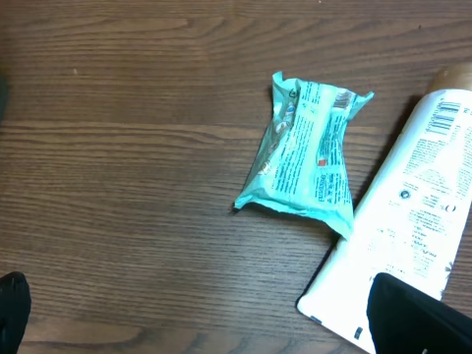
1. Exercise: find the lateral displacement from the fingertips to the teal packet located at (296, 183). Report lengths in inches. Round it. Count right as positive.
3
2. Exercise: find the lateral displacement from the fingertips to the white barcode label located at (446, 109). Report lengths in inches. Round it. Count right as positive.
7
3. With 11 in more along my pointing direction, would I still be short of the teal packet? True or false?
false
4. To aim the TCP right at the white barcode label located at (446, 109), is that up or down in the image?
up
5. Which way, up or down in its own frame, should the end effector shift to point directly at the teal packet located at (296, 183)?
down
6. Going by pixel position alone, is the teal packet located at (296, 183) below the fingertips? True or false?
false
